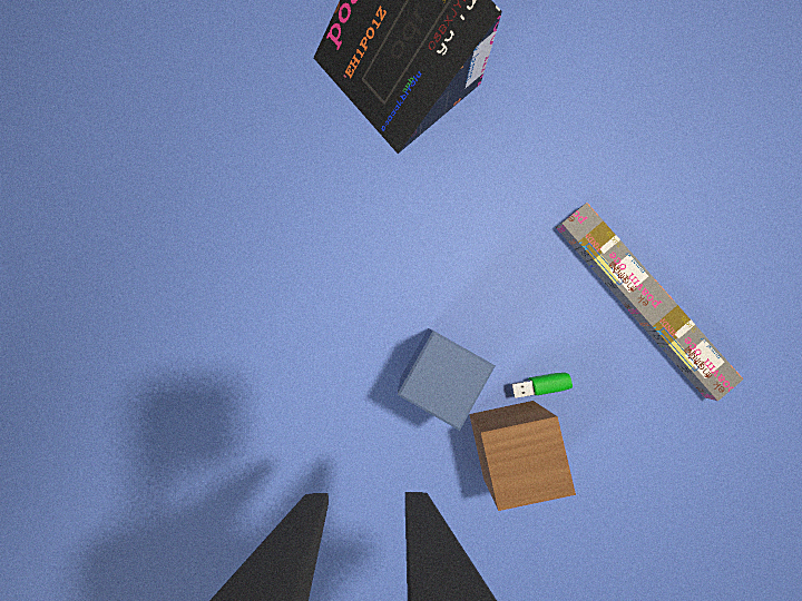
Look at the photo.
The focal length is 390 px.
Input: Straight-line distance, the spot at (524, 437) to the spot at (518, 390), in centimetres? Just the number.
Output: 3.6
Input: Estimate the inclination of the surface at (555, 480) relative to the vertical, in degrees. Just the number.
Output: 90
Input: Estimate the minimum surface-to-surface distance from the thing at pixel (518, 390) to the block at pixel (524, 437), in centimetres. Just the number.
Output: 0.5
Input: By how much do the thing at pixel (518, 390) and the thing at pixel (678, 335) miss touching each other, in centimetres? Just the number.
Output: 5.6
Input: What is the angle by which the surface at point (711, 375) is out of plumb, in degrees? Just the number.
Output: 90
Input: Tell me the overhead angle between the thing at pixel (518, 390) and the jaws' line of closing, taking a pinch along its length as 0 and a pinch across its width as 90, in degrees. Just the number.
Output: 10
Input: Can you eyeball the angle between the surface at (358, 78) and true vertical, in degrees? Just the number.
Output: 50
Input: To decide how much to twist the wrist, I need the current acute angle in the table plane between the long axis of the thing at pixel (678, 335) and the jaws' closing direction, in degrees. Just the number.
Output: 51
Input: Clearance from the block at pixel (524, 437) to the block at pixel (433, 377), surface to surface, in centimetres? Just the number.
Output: 1.3
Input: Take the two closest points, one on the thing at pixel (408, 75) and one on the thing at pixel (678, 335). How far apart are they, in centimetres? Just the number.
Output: 10.1
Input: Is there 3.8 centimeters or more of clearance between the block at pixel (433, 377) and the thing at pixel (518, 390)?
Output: Nope
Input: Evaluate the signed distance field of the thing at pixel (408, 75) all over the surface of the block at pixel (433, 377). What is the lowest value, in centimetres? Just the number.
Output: 11.3
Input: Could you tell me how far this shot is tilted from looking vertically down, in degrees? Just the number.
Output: 3
